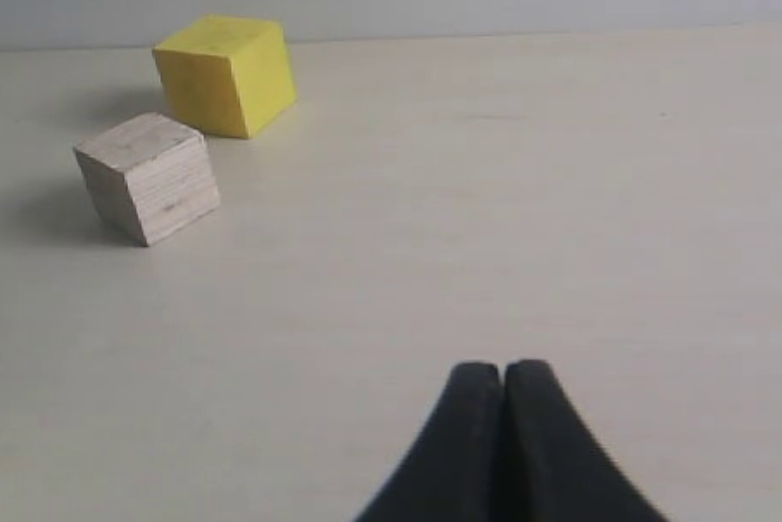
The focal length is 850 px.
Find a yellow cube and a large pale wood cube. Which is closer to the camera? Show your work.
Yellow cube: at (223, 70), depth ≈ 54.4 cm
Large pale wood cube: at (145, 170), depth ≈ 45.6 cm
Compare the depths: 45.6 < 54.4
Answer: large pale wood cube
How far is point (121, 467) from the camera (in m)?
0.347
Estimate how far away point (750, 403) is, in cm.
35.4
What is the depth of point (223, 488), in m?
0.335
